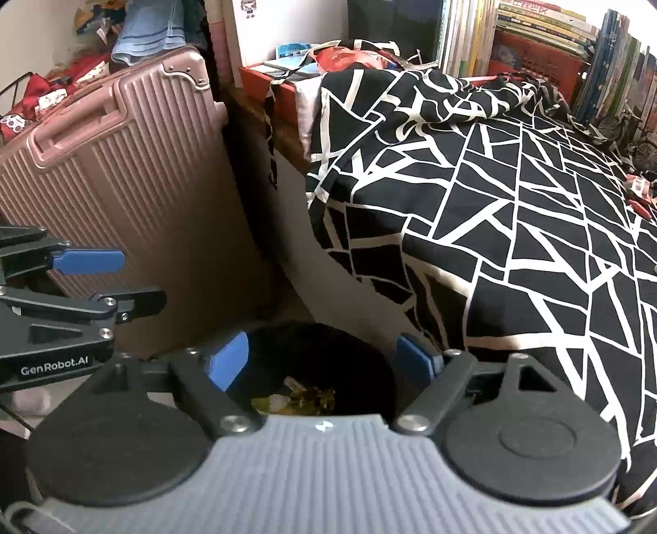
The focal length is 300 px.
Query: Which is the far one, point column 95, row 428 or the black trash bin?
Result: black trash bin
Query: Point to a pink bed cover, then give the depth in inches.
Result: not found
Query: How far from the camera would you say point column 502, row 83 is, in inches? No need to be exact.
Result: 14
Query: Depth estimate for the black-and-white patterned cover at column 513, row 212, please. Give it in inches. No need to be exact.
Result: 9
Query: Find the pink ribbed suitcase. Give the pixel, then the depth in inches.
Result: column 123, row 196, 18 in
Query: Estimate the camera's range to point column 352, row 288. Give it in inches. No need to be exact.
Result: 18
